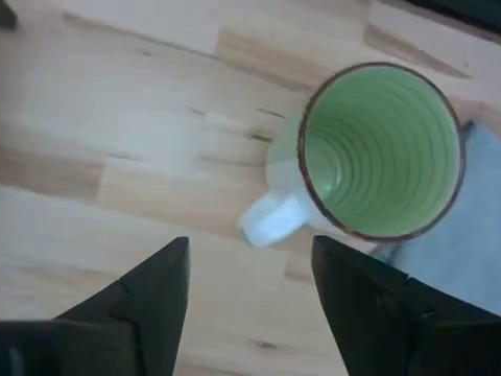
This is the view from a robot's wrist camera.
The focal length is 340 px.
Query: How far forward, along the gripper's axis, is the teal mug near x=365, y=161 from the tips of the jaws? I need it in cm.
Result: The teal mug near x=365, y=161: 12.0 centimetres.
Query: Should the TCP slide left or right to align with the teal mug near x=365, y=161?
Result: Hmm, right.
